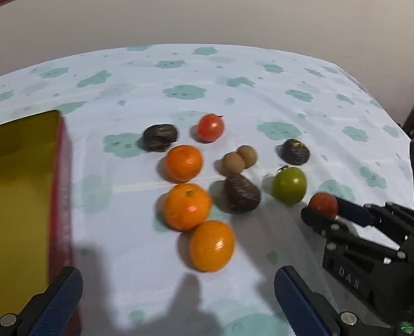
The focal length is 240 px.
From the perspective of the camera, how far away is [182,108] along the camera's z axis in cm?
34.0

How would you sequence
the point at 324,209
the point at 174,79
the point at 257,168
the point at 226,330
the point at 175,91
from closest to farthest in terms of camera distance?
the point at 226,330 < the point at 324,209 < the point at 257,168 < the point at 175,91 < the point at 174,79

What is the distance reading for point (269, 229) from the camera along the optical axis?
0.219m

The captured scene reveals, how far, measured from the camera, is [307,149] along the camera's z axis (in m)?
0.289

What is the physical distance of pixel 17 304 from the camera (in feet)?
0.421

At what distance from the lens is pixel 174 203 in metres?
0.192

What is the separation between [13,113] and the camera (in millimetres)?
305

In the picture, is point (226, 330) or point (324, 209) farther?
point (324, 209)

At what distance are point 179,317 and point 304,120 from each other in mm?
339

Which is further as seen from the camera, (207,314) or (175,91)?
(175,91)

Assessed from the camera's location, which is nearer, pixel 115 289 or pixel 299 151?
pixel 115 289

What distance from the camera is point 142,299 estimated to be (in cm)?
15.8

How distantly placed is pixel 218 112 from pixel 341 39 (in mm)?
1197

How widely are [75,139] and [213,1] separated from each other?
0.890 meters

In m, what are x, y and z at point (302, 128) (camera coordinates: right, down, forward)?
(0.148, -0.064, 0.352)

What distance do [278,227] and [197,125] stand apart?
0.148 m

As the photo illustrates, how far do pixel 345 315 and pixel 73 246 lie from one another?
0.203 metres

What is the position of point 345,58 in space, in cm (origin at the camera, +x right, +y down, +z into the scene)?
(80.7, -65.3, 113.0)

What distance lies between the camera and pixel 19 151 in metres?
0.241

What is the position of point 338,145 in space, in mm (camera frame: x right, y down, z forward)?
(205, -40, 339)

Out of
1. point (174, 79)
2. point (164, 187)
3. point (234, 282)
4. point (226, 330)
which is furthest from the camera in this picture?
point (174, 79)

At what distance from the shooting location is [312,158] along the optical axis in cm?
30.4

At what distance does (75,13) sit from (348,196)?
1051 mm
